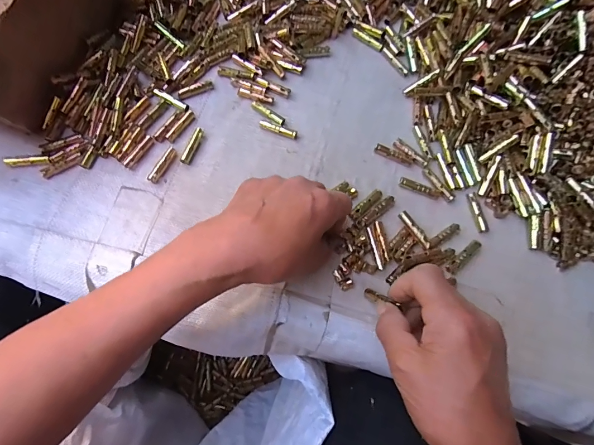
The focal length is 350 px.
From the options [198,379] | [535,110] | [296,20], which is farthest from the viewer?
[198,379]

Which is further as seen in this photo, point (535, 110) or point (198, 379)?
point (198, 379)

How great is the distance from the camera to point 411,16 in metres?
0.414

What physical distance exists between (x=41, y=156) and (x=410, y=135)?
366mm

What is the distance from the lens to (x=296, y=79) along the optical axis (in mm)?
388

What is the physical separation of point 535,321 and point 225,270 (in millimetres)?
279

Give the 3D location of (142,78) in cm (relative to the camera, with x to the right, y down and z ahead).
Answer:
(-16.7, -15.4, 36.0)

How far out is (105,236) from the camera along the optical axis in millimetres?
302

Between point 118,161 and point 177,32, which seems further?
point 177,32

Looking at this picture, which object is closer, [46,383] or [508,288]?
[46,383]

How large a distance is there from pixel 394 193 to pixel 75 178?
0.310 metres

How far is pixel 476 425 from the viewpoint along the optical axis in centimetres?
20.4

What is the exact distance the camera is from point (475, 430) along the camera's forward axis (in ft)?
0.671

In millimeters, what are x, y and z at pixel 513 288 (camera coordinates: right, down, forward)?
(195, 60, 334)

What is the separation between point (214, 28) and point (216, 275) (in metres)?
0.320

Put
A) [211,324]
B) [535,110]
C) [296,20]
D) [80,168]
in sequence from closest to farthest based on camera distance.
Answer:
[211,324]
[80,168]
[535,110]
[296,20]

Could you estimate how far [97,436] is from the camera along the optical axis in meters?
0.321

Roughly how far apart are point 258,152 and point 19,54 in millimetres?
220

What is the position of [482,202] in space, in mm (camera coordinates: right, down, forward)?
(175, -19, 350)

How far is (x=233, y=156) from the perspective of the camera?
34.7 centimetres

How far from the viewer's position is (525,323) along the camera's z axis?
1.055ft

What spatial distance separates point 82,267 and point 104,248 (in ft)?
0.080

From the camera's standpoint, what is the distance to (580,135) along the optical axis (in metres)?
0.354
